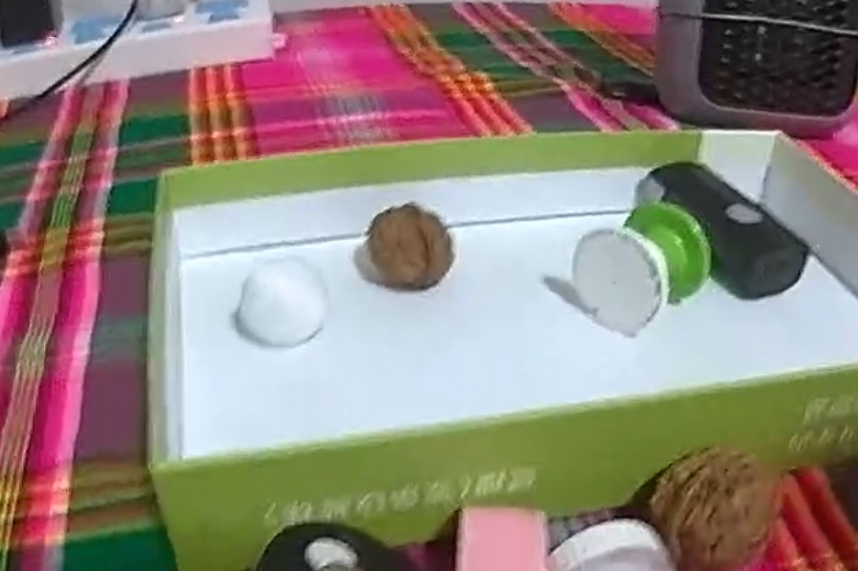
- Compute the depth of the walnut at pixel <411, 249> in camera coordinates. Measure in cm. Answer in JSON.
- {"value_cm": 25.9}
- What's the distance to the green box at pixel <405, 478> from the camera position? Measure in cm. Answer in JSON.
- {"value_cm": 17.2}
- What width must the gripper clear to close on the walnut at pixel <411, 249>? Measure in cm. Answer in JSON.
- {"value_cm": 2.7}
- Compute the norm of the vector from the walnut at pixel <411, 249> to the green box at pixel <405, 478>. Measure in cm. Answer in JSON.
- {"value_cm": 10.7}
